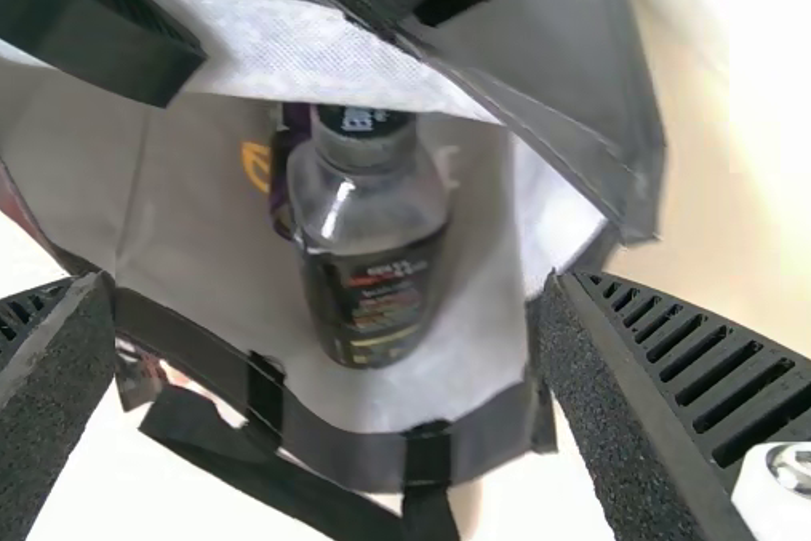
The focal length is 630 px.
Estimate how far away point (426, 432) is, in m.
0.32
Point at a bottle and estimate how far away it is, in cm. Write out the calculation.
Position in the image: (368, 200)
Endpoints: (293, 237), (442, 237)
Span in pixels = 442 - 293 = 149 px
Real span ≈ 6.5 cm
Distance = focal length * real span / span in pixels = 630 * 6.5 / 149 = 27.5 cm
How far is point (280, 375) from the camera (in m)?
0.30
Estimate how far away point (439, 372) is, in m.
0.35
